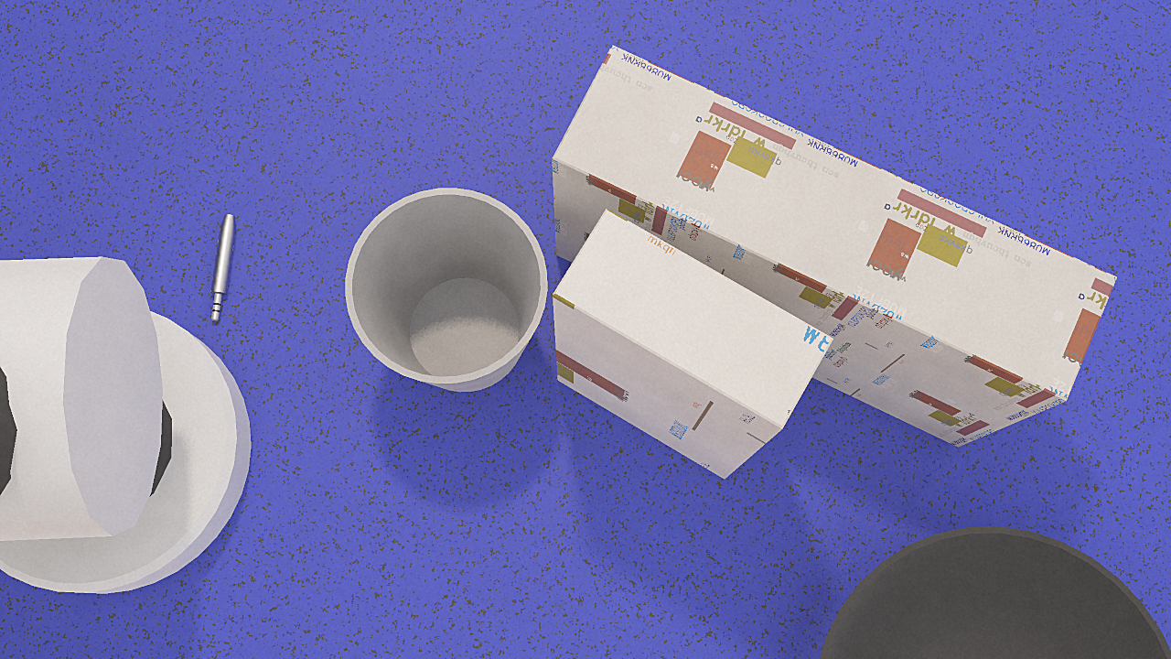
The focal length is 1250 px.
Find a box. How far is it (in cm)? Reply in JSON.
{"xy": [679, 346], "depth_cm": 45.3}
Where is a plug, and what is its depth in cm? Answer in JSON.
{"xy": [222, 262], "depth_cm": 63.1}
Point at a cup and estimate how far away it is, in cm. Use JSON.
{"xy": [446, 288], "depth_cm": 63.3}
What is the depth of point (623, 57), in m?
0.514
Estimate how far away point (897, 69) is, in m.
0.667
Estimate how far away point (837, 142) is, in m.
0.657
